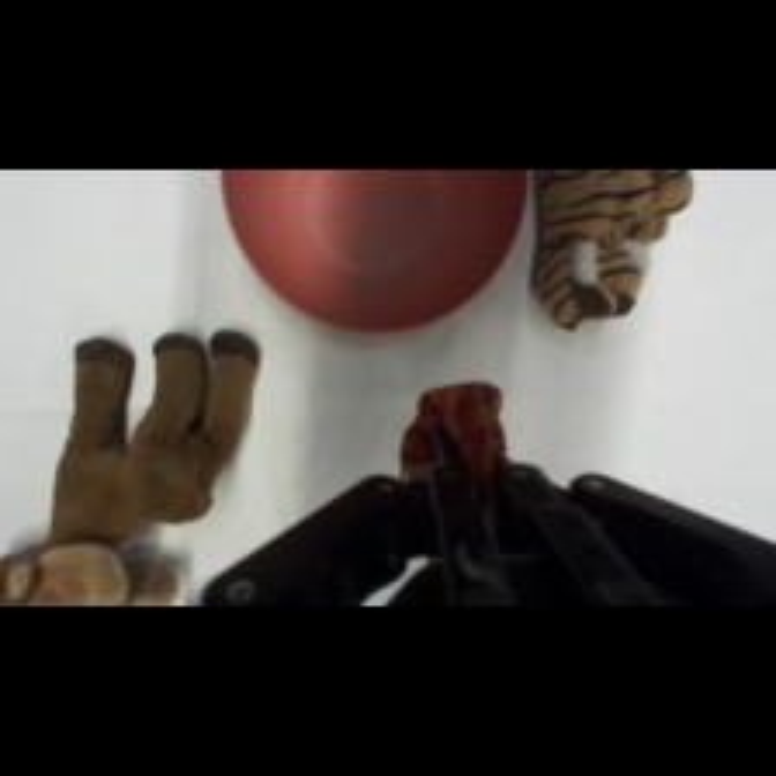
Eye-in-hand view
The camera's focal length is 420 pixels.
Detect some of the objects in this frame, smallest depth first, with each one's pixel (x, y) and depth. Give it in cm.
striped tiger plush toy: [597, 226], 25.7 cm
brown plush toy: [109, 490], 25.8 cm
red bowl: [355, 251], 29.5 cm

